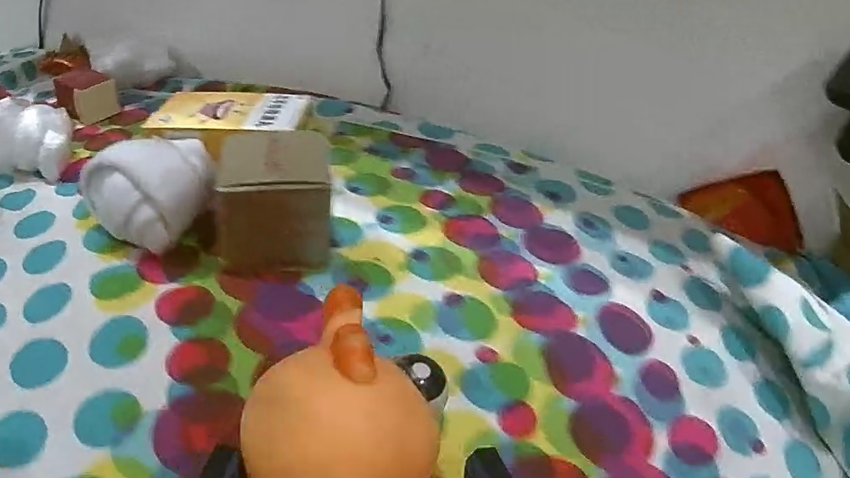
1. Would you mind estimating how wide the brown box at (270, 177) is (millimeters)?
43mm
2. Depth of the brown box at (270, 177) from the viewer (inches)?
7.3in
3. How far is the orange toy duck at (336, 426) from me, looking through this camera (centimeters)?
9.2cm
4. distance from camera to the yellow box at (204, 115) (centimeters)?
25.6cm
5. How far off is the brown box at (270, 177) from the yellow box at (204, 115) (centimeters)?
10.3cm
